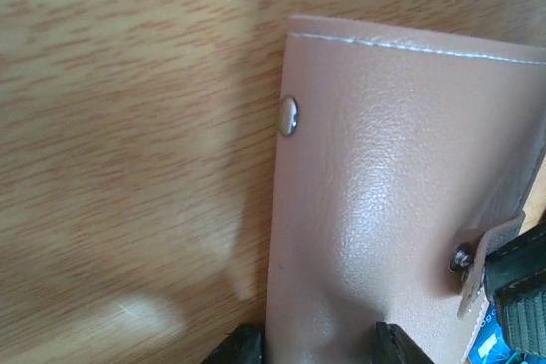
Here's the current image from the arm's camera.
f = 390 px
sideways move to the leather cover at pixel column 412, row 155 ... right by 2 centimeters
